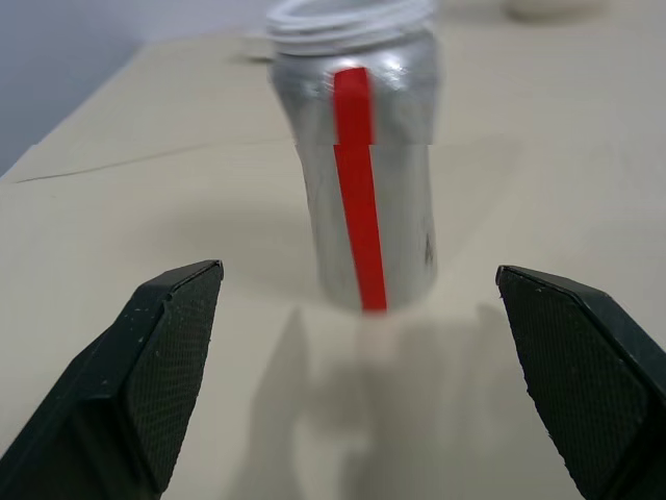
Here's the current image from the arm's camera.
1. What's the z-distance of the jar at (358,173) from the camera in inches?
5.4 inches
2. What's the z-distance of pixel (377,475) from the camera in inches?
5.1 inches
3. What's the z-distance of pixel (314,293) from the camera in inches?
7.6 inches
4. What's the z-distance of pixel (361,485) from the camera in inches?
5.0 inches
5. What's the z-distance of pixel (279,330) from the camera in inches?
7.1 inches
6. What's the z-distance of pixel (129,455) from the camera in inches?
2.4 inches
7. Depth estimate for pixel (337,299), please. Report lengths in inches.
7.4 inches
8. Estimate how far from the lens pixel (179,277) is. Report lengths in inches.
3.3 inches
